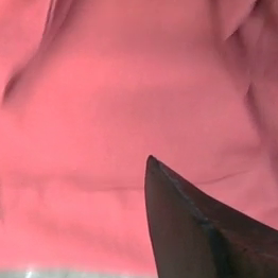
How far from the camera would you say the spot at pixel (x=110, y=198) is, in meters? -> 0.268 meters
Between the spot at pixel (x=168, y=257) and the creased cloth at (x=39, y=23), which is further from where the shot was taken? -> The creased cloth at (x=39, y=23)
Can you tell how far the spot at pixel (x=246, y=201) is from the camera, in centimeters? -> 27.4 centimeters
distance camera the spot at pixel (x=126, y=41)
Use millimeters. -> 232 millimeters
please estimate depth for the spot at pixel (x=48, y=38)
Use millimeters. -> 228 millimeters
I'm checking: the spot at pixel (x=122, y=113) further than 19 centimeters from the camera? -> Yes
